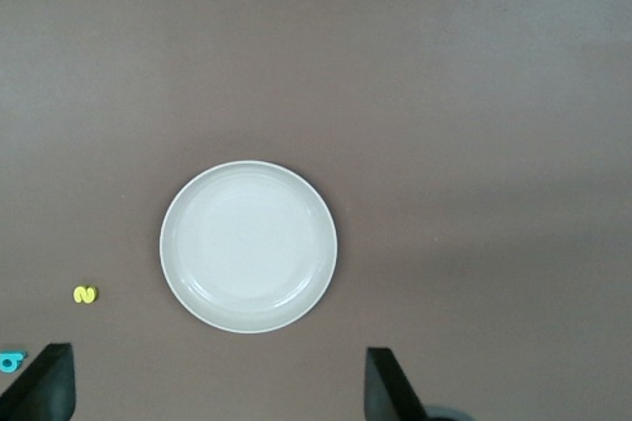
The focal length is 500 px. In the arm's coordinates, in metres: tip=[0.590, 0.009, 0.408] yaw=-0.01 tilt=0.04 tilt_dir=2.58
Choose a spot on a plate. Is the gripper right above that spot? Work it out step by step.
Plate: pixel (249, 233)
Where the gripper would land: (256, 195)
Error right in the picture ≈ -0.009 m
Error up in the picture ≈ -0.045 m
Picture right, in the arm's axes = (cos(yaw), sin(yaw)) = (cos(-0.01), sin(-0.01)) = (1.000, -0.010)
Picture up, in the arm's axes = (-sin(yaw), cos(yaw)) = (0.010, 1.000)
Move = error right · picture right + error up · picture up = -0.009 · (1.000, -0.010) + (-0.045) · (0.010, 1.000) = (-0.009, -0.045) m
New position = tip + move = (0.590, 0.009) + (-0.009, -0.045) = (0.581, -0.036) m
Length of the move = √((-0.009)² + (-0.045)²) = 0.046 m
Lined up (within 0.02 m)? 0.046 ≥ 0.02, so no
